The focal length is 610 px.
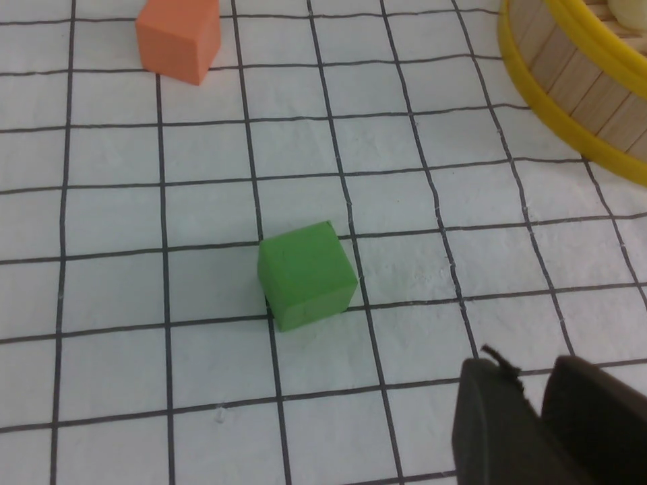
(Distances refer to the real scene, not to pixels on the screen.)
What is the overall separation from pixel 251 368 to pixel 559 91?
0.235m

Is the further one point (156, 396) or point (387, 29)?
point (387, 29)

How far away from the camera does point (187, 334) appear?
0.938 feet

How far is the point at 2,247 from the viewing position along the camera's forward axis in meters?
0.292

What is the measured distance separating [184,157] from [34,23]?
135mm

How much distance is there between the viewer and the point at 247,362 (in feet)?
0.930

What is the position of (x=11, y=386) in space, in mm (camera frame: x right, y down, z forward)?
(-138, 64, 262)

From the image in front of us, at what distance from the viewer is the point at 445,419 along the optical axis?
28.5 centimetres

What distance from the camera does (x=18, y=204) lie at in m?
0.305

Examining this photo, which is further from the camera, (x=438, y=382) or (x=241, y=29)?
(x=241, y=29)

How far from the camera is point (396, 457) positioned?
0.898 feet

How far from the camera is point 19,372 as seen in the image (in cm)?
26.6

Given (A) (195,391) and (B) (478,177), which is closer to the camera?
(A) (195,391)

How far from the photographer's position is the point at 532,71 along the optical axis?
0.376 metres

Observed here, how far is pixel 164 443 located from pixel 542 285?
0.677 feet

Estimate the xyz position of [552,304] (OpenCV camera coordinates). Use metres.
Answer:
(0.118, 0.032, 0.324)

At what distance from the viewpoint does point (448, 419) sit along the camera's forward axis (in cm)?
28.6

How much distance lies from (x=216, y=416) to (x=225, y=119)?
6.70 inches

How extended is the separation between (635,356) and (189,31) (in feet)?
0.943

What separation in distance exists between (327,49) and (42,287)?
0.225m

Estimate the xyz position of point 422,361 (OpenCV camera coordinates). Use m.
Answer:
(0.048, 0.058, 0.297)
